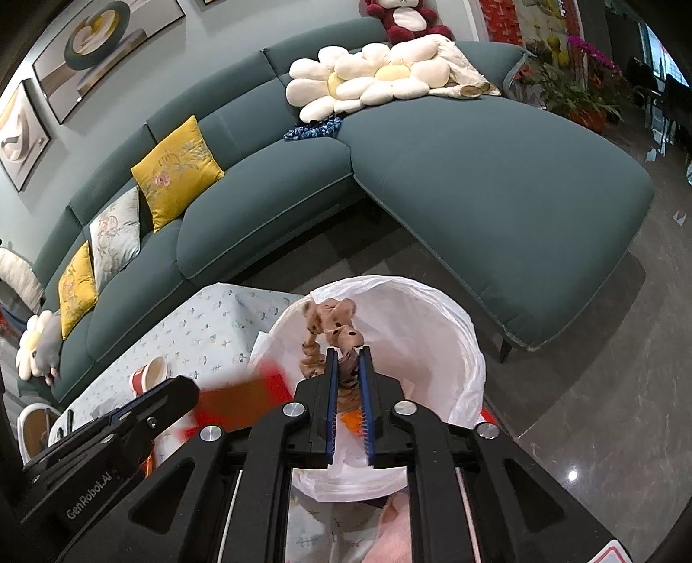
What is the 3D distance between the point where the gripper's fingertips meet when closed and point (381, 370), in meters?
0.349

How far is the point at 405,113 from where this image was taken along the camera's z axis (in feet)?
2.499

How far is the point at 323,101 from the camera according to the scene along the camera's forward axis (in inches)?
40.09

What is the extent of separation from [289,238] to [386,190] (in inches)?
16.78

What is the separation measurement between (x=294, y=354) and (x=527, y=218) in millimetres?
451

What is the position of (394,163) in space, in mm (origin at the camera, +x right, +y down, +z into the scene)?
(118, -327, 625)

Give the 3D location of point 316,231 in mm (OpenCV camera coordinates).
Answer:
(-145, -274, 1206)

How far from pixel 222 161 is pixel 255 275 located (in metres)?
0.569

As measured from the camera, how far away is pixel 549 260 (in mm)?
346

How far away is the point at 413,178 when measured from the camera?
0.561 metres

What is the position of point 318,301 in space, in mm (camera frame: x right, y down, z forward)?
(-37, 13, 332)

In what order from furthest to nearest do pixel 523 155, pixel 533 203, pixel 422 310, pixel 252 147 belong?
pixel 252 147 → pixel 523 155 → pixel 533 203 → pixel 422 310

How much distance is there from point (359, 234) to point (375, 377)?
1.050 m

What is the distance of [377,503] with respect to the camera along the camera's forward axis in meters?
0.267

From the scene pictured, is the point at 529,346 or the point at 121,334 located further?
the point at 121,334

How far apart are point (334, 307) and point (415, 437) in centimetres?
8.9

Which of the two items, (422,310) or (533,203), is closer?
(422,310)

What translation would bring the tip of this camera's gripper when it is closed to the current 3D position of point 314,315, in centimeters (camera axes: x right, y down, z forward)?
(-2.0, -2.3, 2.0)

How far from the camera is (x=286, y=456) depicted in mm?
62

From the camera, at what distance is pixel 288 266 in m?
1.127

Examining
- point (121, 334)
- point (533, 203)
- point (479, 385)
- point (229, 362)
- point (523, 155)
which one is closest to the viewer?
point (479, 385)

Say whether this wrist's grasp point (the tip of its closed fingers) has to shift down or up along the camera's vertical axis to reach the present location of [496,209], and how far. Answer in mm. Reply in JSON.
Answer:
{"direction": "up", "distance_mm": 188}

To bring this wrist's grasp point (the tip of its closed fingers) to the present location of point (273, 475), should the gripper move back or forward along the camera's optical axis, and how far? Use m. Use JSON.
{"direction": "back", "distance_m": 0.078}

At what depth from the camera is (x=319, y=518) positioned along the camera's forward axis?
0.222 m

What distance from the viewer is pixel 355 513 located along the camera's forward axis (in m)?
0.264

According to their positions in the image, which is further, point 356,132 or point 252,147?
point 252,147

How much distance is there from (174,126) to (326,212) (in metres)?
0.985
